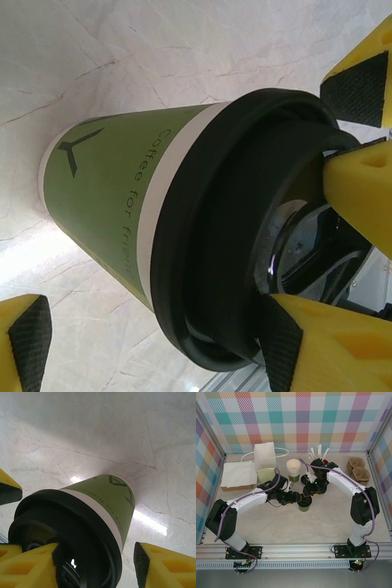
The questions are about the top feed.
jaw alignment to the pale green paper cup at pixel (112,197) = 1.3 centimetres left; 2.1 centimetres up
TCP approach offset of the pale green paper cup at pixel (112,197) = 2.6 centimetres
